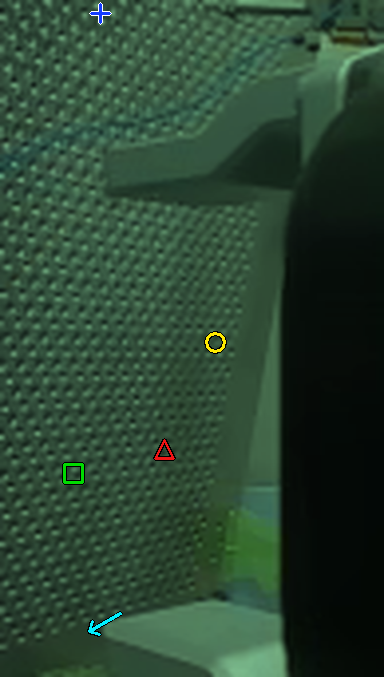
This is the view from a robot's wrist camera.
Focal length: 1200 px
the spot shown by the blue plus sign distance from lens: 84.9 cm
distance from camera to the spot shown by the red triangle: 102.4 cm
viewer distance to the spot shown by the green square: 92.2 cm
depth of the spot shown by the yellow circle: 106.2 cm
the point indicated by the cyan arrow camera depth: 97.9 cm
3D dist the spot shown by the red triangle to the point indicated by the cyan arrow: 16.1 cm
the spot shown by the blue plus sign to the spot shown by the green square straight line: 34.2 cm
